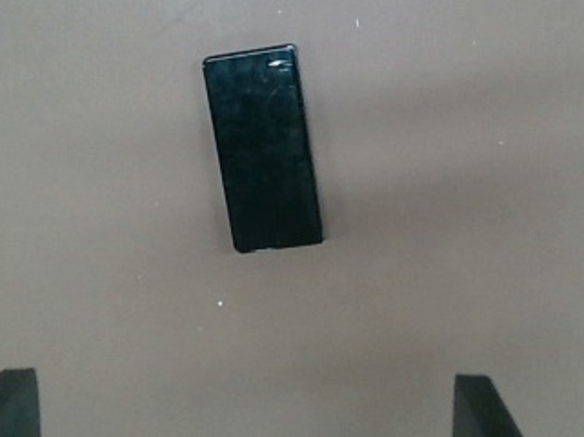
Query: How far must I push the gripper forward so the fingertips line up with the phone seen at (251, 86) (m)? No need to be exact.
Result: Roughly 0.38 m
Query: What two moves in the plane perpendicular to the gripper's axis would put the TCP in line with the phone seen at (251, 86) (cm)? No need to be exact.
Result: Left by 2 cm, up by 5 cm
